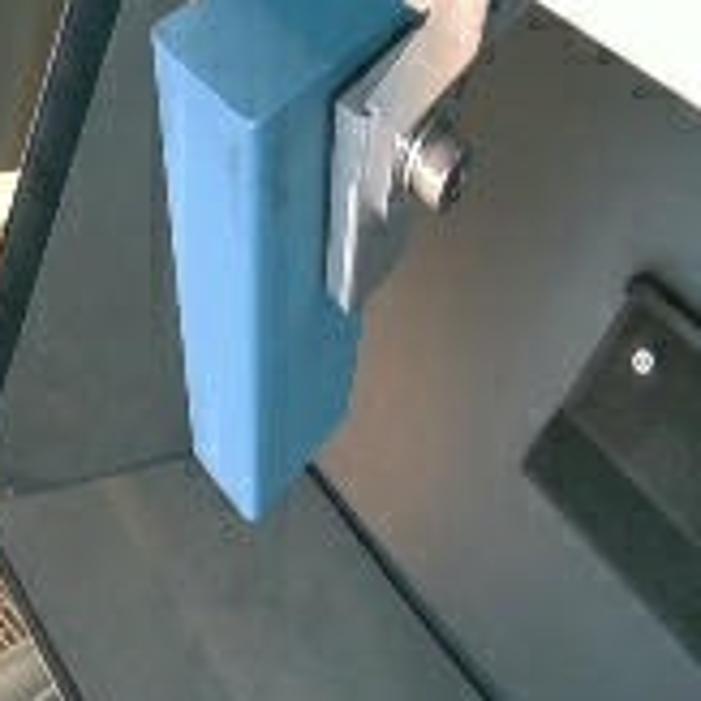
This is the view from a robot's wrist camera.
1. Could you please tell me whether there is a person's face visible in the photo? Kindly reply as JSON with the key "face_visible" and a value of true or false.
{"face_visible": false}
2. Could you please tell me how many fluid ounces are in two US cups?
16 fluid ounces
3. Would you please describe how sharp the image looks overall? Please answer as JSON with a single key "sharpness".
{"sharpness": "somewhat soft and low in detail"}
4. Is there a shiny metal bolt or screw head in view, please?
Yes, there is a shiny metal bolt head in view.
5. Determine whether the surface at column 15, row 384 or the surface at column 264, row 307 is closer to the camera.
the surface at column 264, row 307
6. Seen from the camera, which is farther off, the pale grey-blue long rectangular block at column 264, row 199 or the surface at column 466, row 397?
the surface at column 466, row 397
